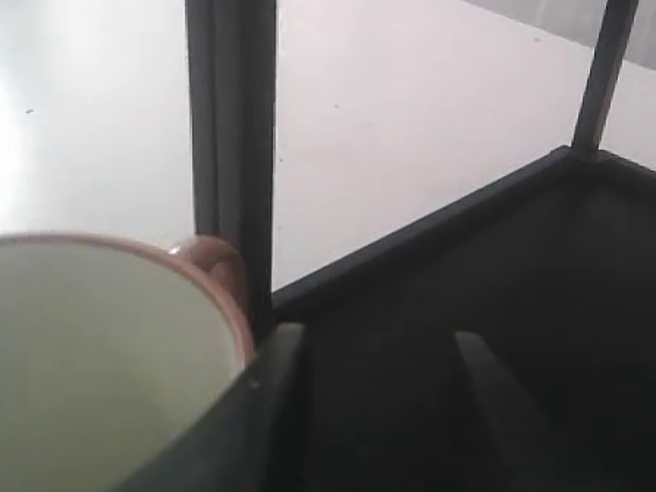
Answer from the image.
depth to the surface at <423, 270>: 303 millimeters
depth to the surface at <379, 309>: 282 millimeters
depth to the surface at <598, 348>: 267 millimeters
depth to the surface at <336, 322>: 274 millimeters
